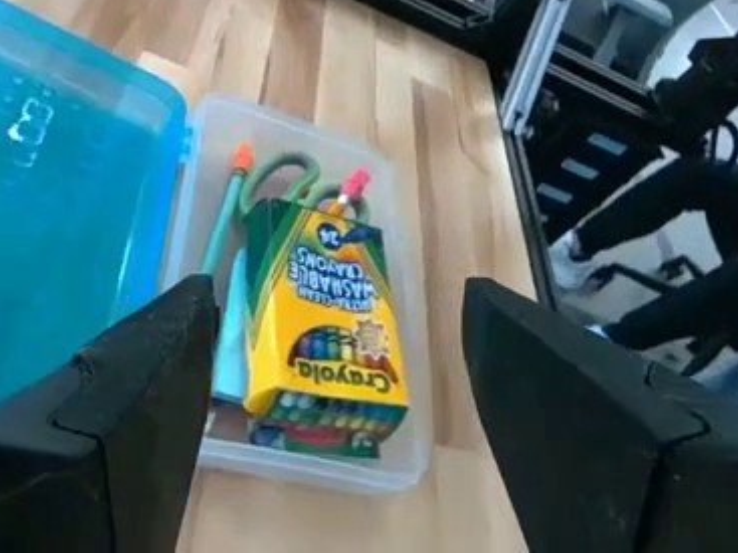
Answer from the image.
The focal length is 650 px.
Q1. Give the vertical distance between the gripper's pointing direction and the yellow-green crayon box at (x=324, y=352) in the hand-mounted camera view. I need it in centimeters. Return JSON. Positive means down.
A1. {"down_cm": 11.3}

Q2. Tell me the along-axis distance from the gripper's tips to the yellow-green crayon box at (x=324, y=352). I need it in centimeters. Return JSON.
A2. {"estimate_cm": 16.0}

